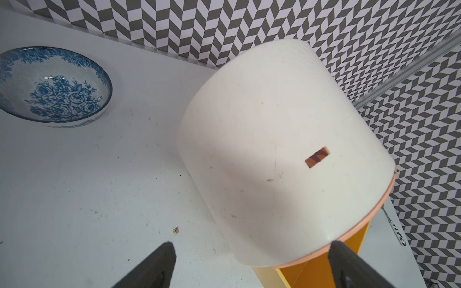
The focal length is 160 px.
up or down, end-effector frame, gripper line to the blue-and-white bowl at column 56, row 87, how far Answer: According to the wrist camera, the blue-and-white bowl sits relative to the claw's center line at 2.4 inches up.
Am I to the right of the blue-and-white bowl, meaning I should slide left? Answer: yes
How far ahead of the fingertips, in the direction they point, is the blue-and-white bowl? Answer: Along the gripper's pointing direction, the blue-and-white bowl lies ahead of the fingertips by 8.3 inches.
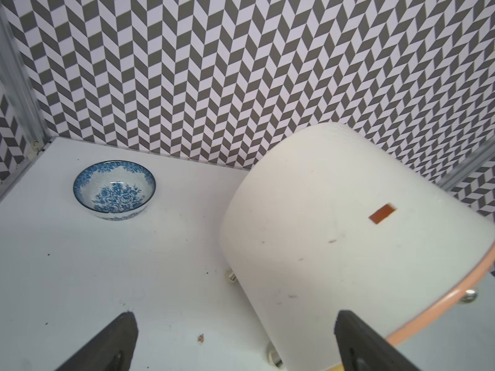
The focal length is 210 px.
Am I to the right of the blue-and-white bowl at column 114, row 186, meaning I should slide left? Answer: yes
How far ahead of the fingertips, in the direction they point, is the blue-and-white bowl? Answer: Along the gripper's pointing direction, the blue-and-white bowl lies ahead of the fingertips by 11.6 inches.
